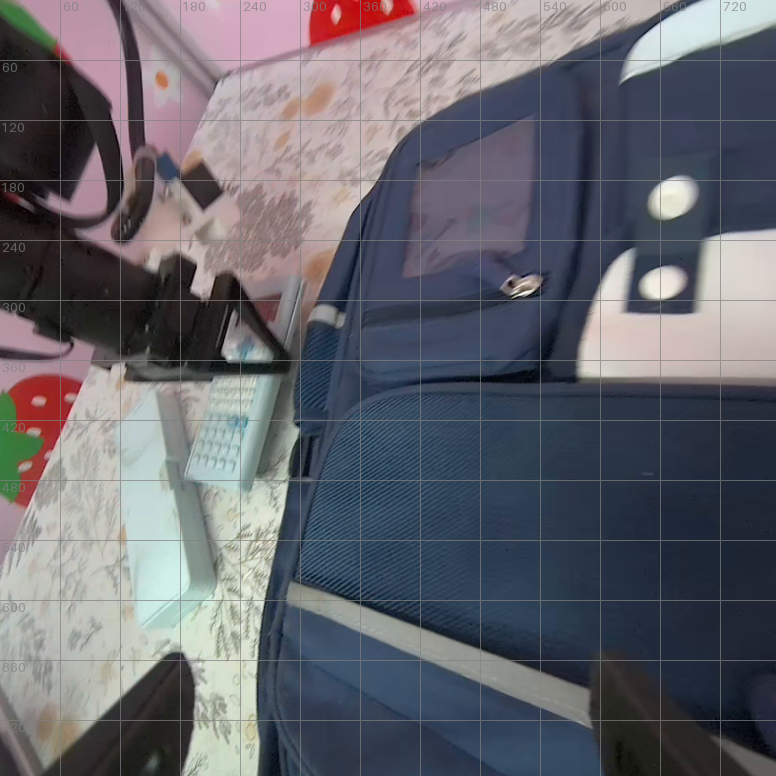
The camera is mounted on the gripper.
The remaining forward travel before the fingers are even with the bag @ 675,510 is 2.4 inches.
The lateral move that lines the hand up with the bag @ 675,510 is 3.7 inches to the right.
